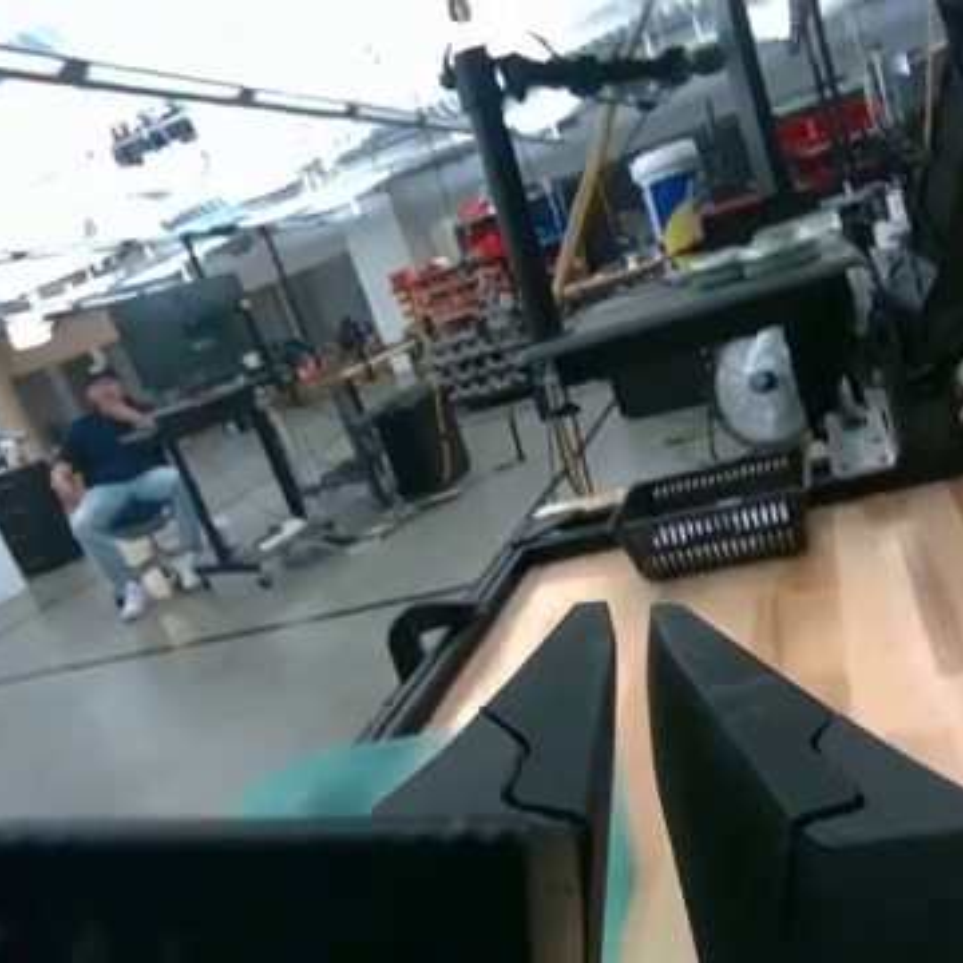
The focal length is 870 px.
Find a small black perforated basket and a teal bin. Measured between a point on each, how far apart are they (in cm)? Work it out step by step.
Small black perforated basket: pixel (707, 520), depth ≈ 63.7 cm
Teal bin: pixel (333, 785), depth ≈ 41.8 cm
Offset across the image ≈ 25.1 cm
Depth offset = 63.7 - 41.8 = 21.9 cm
Distance = √(offset across the image² + depth offset²) = √(25.1² + 21.9²) = 33.3 cm
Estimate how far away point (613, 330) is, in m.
1.11
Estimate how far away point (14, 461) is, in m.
5.07
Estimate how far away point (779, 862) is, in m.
0.06
